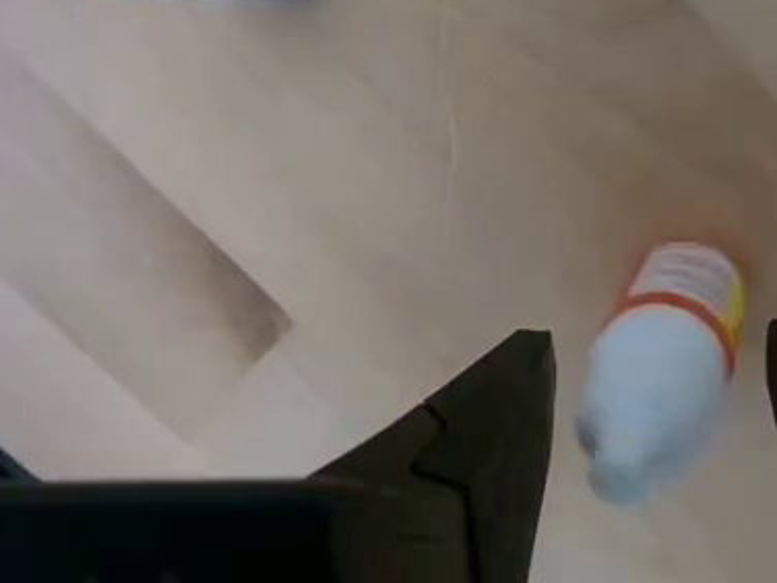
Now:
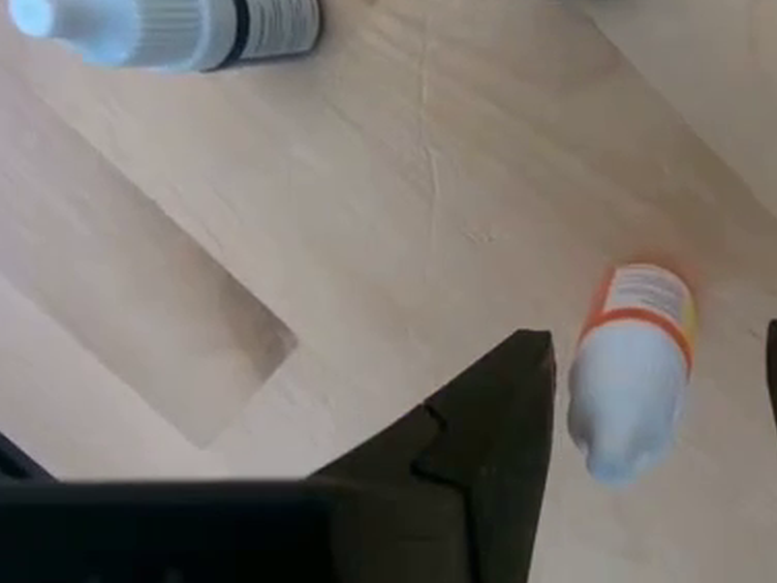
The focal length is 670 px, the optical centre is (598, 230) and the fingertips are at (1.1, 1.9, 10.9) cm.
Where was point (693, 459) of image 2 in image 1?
[732, 466]
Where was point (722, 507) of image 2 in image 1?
[763, 519]
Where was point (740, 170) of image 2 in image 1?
out of view
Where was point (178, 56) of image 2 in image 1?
out of view
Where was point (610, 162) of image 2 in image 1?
[659, 121]
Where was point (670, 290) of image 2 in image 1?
[714, 273]
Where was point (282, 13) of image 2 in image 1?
out of view
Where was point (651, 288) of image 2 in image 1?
[692, 270]
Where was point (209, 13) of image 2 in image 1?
out of view
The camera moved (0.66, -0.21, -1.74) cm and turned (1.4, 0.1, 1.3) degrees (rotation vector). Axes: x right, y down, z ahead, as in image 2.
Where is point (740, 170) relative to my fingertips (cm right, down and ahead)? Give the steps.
Same point in image 1: out of view, so can't triangulate
Estimated depth ≈ 11.6 cm
Right of the camera = (x - centre x) · depth / focal length = (740 - 598) · 11.6 / 670 = 2.5 cm
Down from the camera = (y - centre y) · depth / focal length = (170 - 230) · 11.6 / 670 = -1.0 cm
From the fingertips = (right, down, depth) - fingertips = (2.5, -1.0, 11.6) - (1.1, 1.9, 10.9) = (1.4, -2.9, 0.7) cm
If I closed now, would that point be between the fingertips? no
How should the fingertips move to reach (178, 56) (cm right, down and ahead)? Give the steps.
Same point in image 1: out of view, so can't triangulate
Estimated depth ≈ 9.3 cm
Right of the camera = (x - centre x) · depth / focal length = (178 - 598) · 9.3 / 670 = -5.8 cm
Down from the camera = (y - centre y) · depth / focal length = (56 - 230) · 9.3 / 670 = -2.4 cm
From the fingertips = (right, down, depth) - fingertips = (-5.8, -2.4, 9.3) - (1.1, 1.9, 10.9) = (-6.9, -4.3, -1.6) cm
If I closed now, would that point be between the fingertips? no
